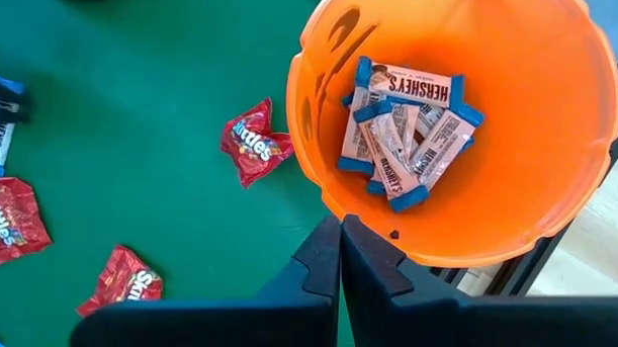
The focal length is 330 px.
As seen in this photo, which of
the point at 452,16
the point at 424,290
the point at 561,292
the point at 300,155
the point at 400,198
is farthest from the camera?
the point at 561,292

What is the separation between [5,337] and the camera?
33.1 centimetres

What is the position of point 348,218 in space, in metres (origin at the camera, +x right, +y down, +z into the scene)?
(0.012, 0.014, 0.103)

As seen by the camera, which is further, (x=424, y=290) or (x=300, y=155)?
(x=300, y=155)

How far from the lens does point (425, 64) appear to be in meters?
0.289

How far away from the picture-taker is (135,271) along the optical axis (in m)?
0.314

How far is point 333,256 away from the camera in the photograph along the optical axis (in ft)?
0.247

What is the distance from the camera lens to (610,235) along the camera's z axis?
0.304m

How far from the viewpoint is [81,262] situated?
327 mm

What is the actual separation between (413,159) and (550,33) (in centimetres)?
13.3

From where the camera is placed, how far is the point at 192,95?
1.050ft

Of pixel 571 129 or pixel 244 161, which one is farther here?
pixel 244 161

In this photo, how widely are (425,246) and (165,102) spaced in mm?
270

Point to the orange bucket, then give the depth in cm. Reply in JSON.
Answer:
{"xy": [508, 202], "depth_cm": 21.6}

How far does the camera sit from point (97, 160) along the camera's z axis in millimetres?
326

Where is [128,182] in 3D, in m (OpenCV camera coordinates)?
(-0.178, 0.009, 0.324)

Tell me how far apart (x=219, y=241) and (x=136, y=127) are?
139 mm

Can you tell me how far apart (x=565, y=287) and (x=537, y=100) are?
20.0cm
